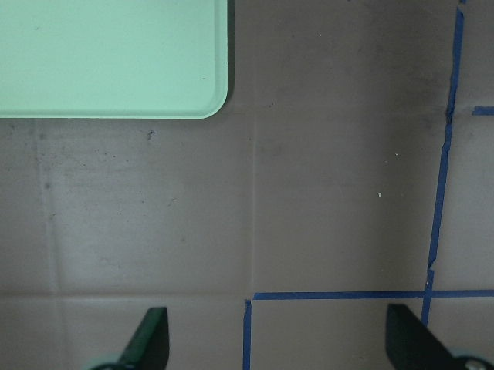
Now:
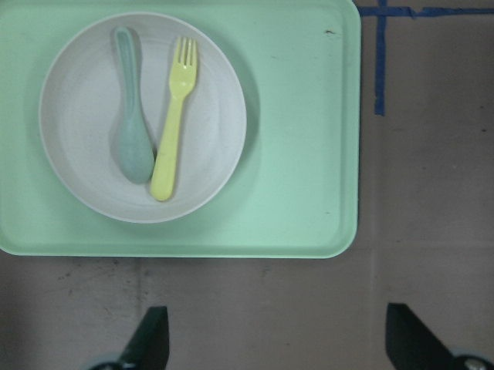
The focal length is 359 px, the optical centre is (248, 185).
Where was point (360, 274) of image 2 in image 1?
[235, 136]
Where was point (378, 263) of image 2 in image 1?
[252, 126]
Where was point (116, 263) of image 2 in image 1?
[12, 126]
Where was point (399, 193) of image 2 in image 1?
[270, 60]
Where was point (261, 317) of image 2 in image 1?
[148, 176]
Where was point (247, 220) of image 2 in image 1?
[130, 85]
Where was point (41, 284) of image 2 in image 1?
out of view
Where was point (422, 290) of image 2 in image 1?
[291, 151]
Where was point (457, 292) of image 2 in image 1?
[322, 153]
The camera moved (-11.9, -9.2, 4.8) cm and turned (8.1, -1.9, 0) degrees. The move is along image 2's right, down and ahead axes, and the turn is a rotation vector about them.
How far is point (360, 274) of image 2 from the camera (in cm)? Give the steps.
Same point in image 1: (235, 136)
Lens distortion: small
Corrected for the turn = (235, 136) rotated by (-8.1, 1.9, 0) degrees = (247, 187)
Shift in x = 247 - 360 = -113 px
Pixels from centre = 247 - 248 = -1 px
Depth = (focal length * move right - pixels from centre * move ahead) / shift = (359 * (-11.9) - (-1) * 4.8) / (-113) = (-4272.1 - (-4.8)) / (-113) = -4267.3 / (-113) = 37.8 cm
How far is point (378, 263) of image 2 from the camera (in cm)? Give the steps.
Same point in image 1: (252, 126)
Lens distortion: small
Corrected for the turn = (252, 126) rotated by (-8.1, 1.9, 0) degrees = (264, 177)
Shift in x = 264 - 378 = -114 px
Pixels from centre = 264 - 248 = 16 px
Depth = (focal length * move right - pixels from centre * move ahead) / shift = (359 * (-11.9) - 16 * 4.8) / (-114) = (-4272.1 - 76.8) / (-114) = -4348.9 / (-114) = 38.1 cm
